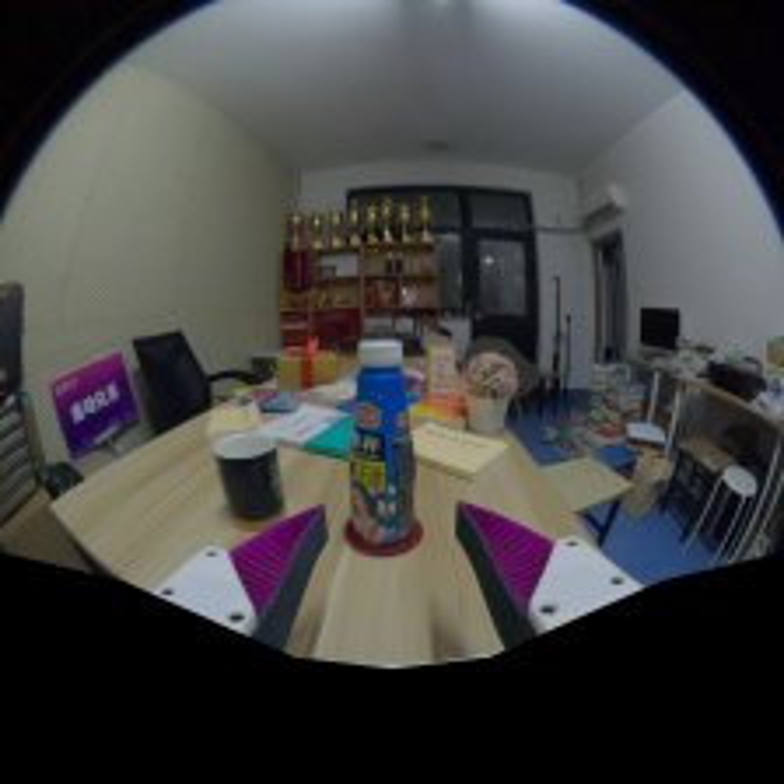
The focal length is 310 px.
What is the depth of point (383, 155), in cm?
290.5
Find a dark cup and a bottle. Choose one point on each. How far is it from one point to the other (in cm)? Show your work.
Dark cup: pixel (250, 470), depth ≈ 30.4 cm
Bottle: pixel (383, 446), depth ≈ 27.9 cm
Difference across the image ≈ 15.4 cm
Depth difference = 30.4 - 27.9 = 2.5 cm
Distance = √(difference across the image² + depth difference²) = √(15.4² + 2.5²) = 15.6 cm
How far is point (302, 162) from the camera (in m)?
2.875
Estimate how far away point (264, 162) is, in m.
2.376
